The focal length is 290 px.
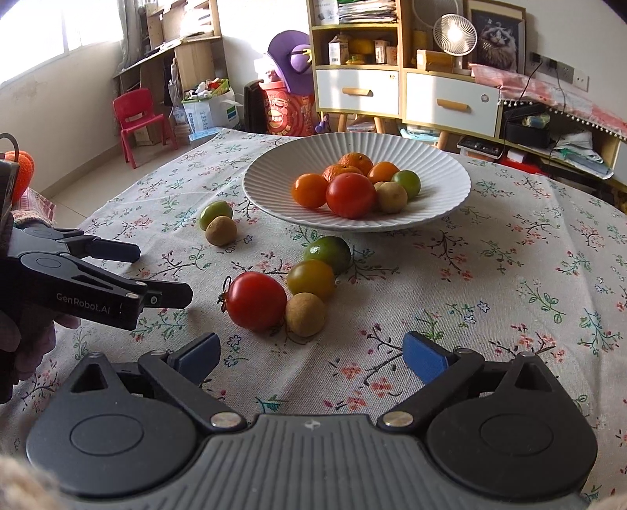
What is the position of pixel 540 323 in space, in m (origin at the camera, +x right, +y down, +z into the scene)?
(0.155, 0.038, 0.149)

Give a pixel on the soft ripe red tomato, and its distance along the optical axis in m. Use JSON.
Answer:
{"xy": [257, 300], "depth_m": 0.166}

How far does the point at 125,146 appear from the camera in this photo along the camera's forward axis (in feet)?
4.763

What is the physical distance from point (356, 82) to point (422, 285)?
1100mm

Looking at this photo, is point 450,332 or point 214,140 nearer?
point 450,332

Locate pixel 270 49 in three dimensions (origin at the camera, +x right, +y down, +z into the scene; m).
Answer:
(-0.182, -0.968, 1.026)

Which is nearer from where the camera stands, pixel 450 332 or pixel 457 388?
pixel 457 388

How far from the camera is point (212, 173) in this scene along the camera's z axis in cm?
36.8

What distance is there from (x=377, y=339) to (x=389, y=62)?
1239 millimetres

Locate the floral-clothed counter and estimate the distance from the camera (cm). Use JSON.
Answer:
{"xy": [509, 274], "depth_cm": 18.6}

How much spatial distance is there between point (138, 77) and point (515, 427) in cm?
256.0

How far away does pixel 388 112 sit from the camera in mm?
1019

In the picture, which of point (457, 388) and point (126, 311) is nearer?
point (457, 388)

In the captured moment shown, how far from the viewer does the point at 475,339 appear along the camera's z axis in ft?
0.494

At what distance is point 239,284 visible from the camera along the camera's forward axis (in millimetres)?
171

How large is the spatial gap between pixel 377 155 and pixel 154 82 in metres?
2.114

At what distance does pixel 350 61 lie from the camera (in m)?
0.975

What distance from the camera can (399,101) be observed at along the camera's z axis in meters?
0.960

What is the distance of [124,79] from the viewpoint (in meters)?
1.598
